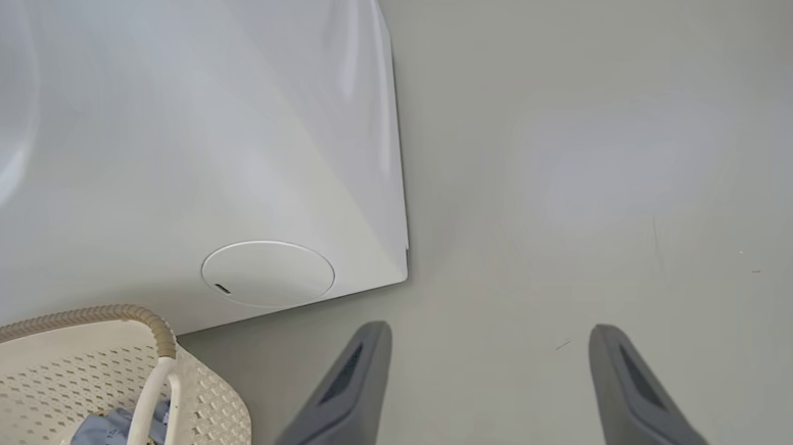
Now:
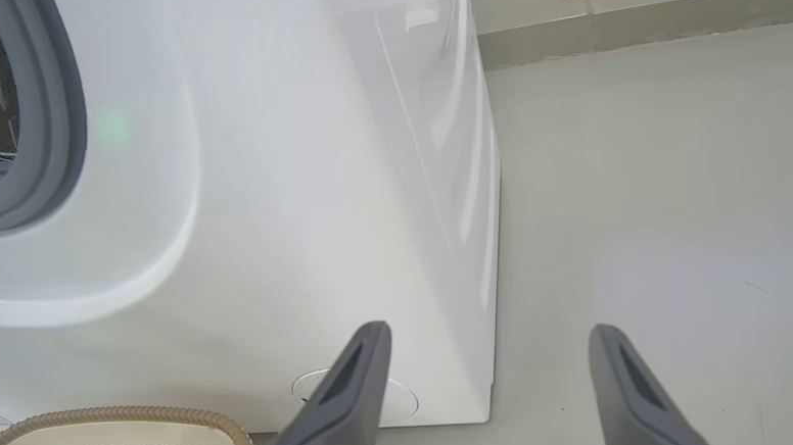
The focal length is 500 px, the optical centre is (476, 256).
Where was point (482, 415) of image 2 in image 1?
[401, 275]
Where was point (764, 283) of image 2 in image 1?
[651, 117]
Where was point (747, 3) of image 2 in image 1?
out of view
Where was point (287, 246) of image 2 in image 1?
[148, 108]
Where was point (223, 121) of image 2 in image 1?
out of view
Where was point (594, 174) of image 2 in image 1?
[487, 38]
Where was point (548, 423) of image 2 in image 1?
[463, 273]
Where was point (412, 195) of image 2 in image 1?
[265, 32]
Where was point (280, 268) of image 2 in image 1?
[148, 137]
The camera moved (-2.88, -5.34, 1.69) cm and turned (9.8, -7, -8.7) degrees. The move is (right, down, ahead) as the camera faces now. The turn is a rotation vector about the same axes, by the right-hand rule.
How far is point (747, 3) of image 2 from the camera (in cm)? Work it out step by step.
Same point in image 1: out of view, so can't triangulate
Depth by eye ≈ 84.6 cm
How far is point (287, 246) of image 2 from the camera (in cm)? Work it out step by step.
Same point in image 1: (148, 108)
Lens distortion: too large to triangulate
Depth by eye ≈ 29.6 cm
